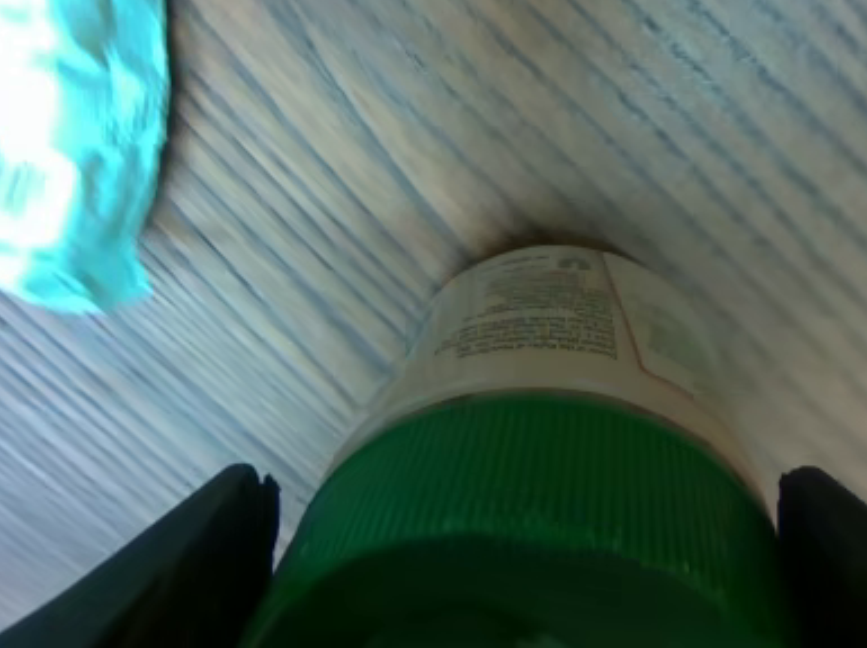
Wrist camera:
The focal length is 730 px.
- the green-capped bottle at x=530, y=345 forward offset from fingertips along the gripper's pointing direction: 0.9 centimeters
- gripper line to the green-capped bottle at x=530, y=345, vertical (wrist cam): up: 1.9 centimeters
